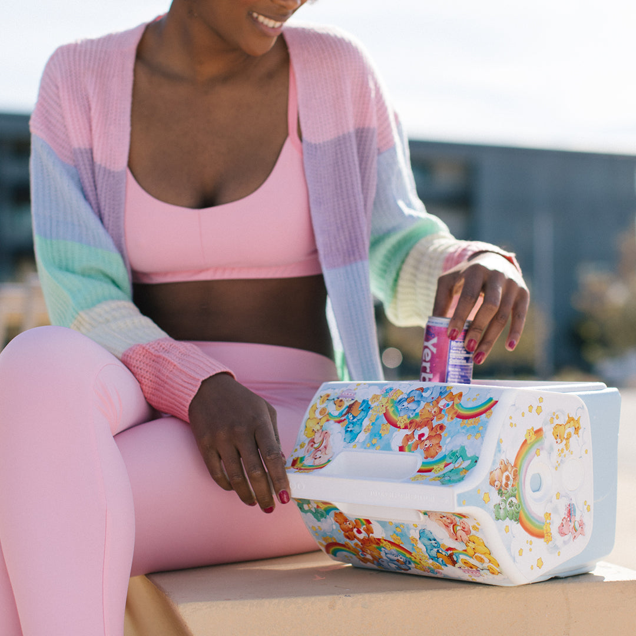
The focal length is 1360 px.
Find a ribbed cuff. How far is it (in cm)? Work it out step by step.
Location: (171, 373)
Endpoints: (121, 360), (233, 376)
Apparent size = sqrt((233 - 121)**2 + (376 - 360)**2) = 113 px
True size ~ 13.2 cm
Depth = focal length * true size / apparent size = 1360 * 13.2 / 113 = 158.9 cm
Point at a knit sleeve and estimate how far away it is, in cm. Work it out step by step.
Location: (96, 255)
Endpoints: (43, 75), (163, 411)
Apparent size = sqrt((163 - 43)**2 + (411 - 75)**2) = 357 px
True size ~ 46.2 cm
Depth = focal length * true size / apparent size = 1360 * 46.2 / 357 = 176.0 cm
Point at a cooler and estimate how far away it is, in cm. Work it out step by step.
Location: (460, 477)
Endpoints: (287, 472), (615, 483)
Apparent size = sqrt((615 - 287)**2 + (483 - 472)**2) = 328 px
True size ~ 34.3 cm
Depth = focal length * true size / apparent size = 1360 * 34.3 / 328 = 142.2 cm
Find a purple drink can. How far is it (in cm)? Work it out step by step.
Location: (444, 354)
Endpoints: (434, 316), (452, 381)
Apparent size = sqrt((452 - 434)**2 + (381 - 316)**2) = 67 px
True size ~ 7.6 cm
Depth = focal length * true size / apparent size = 1360 * 7.6 / 67 = 154.3 cm
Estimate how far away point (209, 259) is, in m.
1.763
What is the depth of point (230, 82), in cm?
181.7
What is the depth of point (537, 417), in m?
1.409
